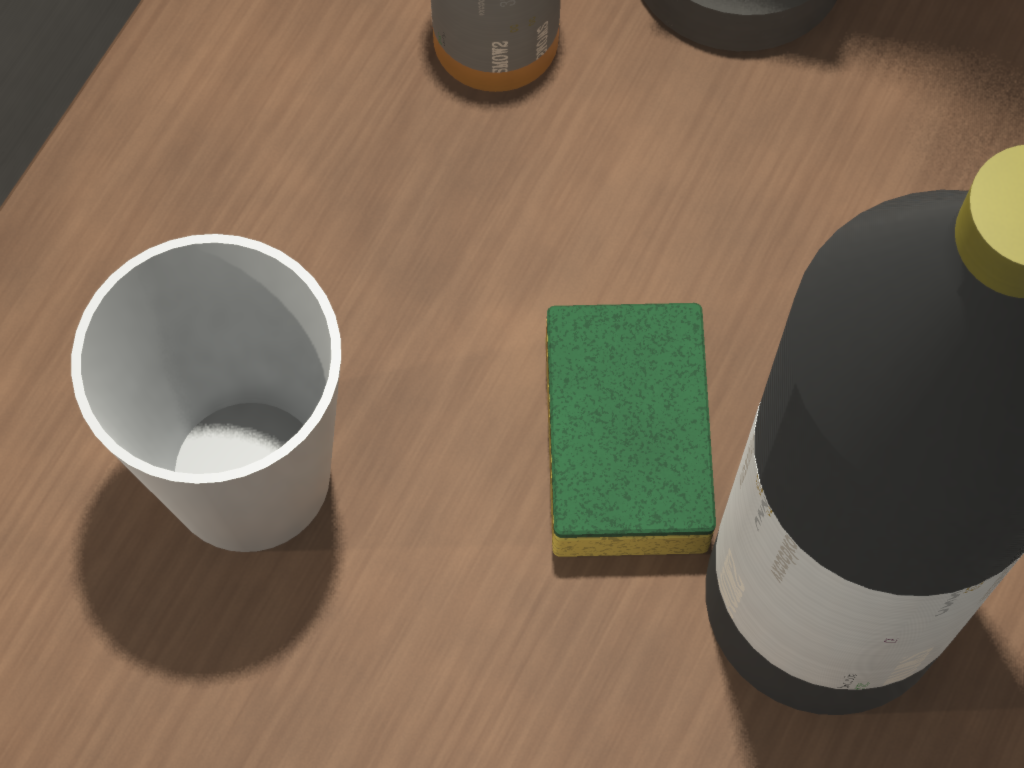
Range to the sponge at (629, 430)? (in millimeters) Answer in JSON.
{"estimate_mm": 719}

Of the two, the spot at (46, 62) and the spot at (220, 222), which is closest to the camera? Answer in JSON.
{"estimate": "spot at (220, 222)"}

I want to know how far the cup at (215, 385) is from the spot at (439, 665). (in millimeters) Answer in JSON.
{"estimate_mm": 130}

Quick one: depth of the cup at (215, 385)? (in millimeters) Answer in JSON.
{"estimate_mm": 733}

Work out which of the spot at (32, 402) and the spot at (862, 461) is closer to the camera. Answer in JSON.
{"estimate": "spot at (862, 461)"}

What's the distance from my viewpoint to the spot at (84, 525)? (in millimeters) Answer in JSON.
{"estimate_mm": 737}

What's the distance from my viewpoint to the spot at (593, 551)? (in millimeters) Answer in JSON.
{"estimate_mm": 726}

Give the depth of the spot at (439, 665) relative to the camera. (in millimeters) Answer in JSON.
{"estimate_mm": 718}

